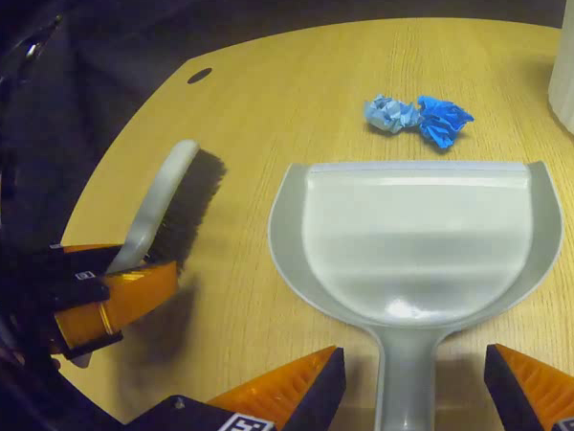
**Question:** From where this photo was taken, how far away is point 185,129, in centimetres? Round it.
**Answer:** approx. 39 cm

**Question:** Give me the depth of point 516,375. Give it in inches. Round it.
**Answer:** approx. 3 in

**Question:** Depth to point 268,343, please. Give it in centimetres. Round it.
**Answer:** approx. 20 cm

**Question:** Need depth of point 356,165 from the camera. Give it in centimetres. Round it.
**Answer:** approx. 23 cm

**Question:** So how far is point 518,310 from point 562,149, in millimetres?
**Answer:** approx. 176 mm

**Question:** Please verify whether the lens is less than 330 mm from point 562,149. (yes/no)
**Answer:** yes

